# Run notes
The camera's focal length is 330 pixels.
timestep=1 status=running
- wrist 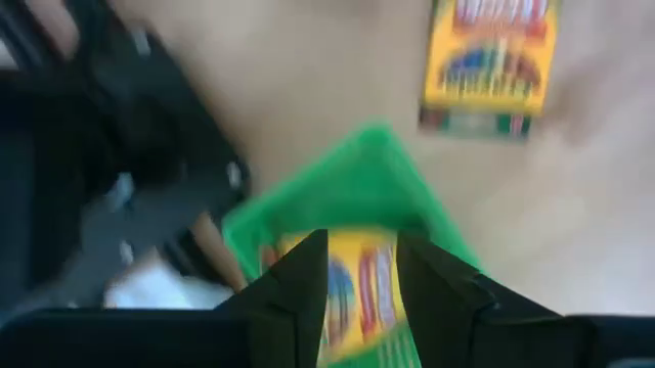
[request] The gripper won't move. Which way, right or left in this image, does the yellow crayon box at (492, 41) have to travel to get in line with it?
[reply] Left.
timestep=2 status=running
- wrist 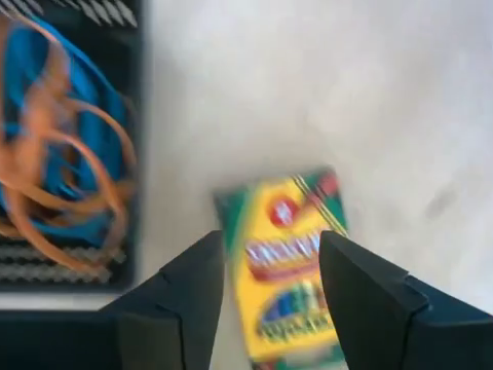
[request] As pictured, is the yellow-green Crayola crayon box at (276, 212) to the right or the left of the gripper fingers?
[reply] Right.
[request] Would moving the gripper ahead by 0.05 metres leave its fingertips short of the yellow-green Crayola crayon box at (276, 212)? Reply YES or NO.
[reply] YES.
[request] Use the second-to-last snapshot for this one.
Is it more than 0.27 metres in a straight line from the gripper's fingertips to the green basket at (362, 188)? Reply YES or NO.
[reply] NO.
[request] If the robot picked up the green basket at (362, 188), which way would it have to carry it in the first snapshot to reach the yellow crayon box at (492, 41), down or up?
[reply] Up.
